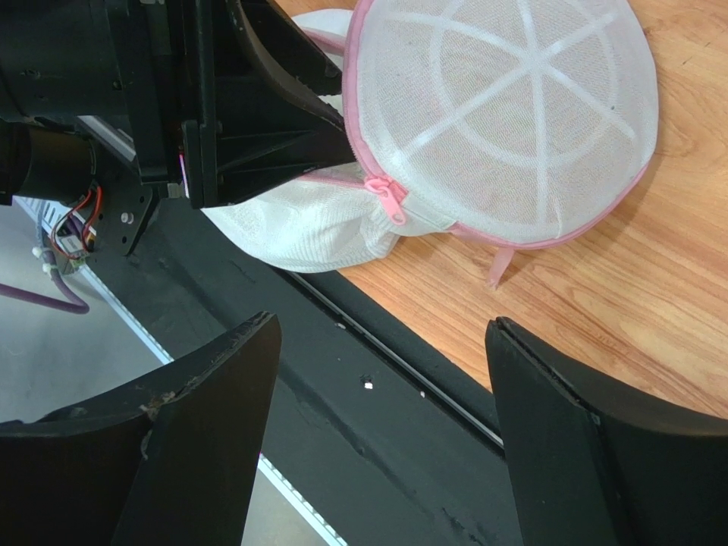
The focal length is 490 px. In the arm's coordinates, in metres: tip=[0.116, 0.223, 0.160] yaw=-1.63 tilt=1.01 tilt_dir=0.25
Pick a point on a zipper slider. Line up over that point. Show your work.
Zipper slider: pixel (376, 184)
Going straight down, the gripper lands at: (498, 312)
Error right in the picture: about -0.031 m
Error up in the picture: about 0.059 m
Picture right, in the arm's axes = (cos(yaw), sin(yaw)) = (cos(-1.63), sin(-1.63)) = (-0.059, -0.998)
Picture up, in the arm's axes = (-sin(yaw), cos(yaw)) = (0.998, -0.059)
Move = error right * picture right + error up * picture up = -0.031 * (-0.059, -0.998) + 0.059 * (0.998, -0.059) = (0.061, 0.027) m
Target = tip + move = (0.116, 0.223) + (0.061, 0.027) = (0.177, 0.250) m
Length of the move = sqrt(0.061^2 + 0.027^2) = 0.067 m
Lined up before the move (within 0.02 m)? 0.067 >= 0.02, so no
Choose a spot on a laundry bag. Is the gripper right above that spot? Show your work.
Laundry bag: pixel (497, 101)
Going straight down, the gripper lands at: (498, 312)
Error right in the picture: about 0.019 m
Error up in the picture: about 0.095 m
Picture right, in the arm's axes = (cos(yaw), sin(yaw)) = (cos(-1.63), sin(-1.63)) = (-0.059, -0.998)
Picture up, in the arm's axes = (-sin(yaw), cos(yaw)) = (0.998, -0.059)
Move = error right * picture right + error up * picture up = 0.019 * (-0.059, -0.998) + 0.095 * (0.998, -0.059) = (0.094, -0.025) m
Target = tip + move = (0.116, 0.223) + (0.094, -0.025) = (0.210, 0.198) m
Length of the move = sqrt(0.094^2 + (-0.025)^2) = 0.097 m
Lined up (within 0.02 m)? 0.097 >= 0.02, so no
